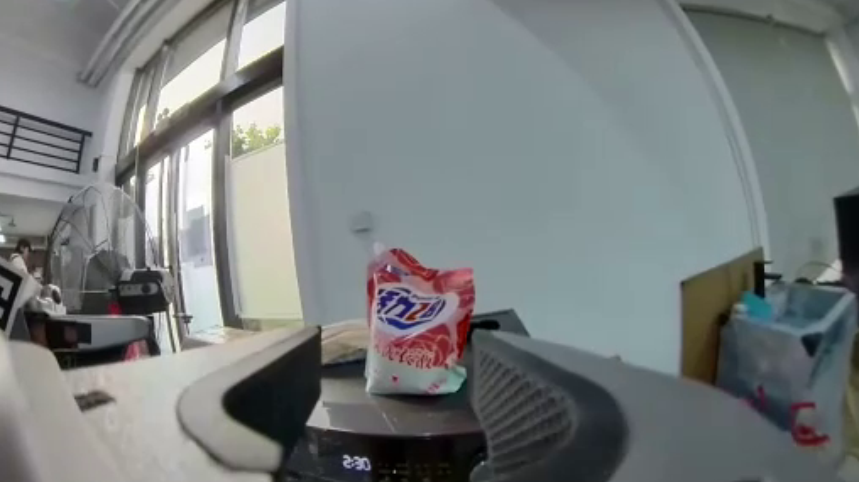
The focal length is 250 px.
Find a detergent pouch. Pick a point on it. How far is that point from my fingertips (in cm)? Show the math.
Where the fingertips would meet: pixel (389, 328), depth ≈ 10.7 cm
Detergent pouch: pixel (418, 306), depth ≈ 45.0 cm
Ahead = object depth - fingertip depth = 45.0 - 10.7 = 34.3 cm
Right of the fingertips ≈ 3.1 cm
Down from the fingertips ≈ 12.8 cm
Total distance = √(ahead² + right² + down²) = √(34.3² + 3.1² + 12.8²) = 36.7 cm
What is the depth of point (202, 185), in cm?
195.2
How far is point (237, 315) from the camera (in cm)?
169.2
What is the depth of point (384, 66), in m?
1.224
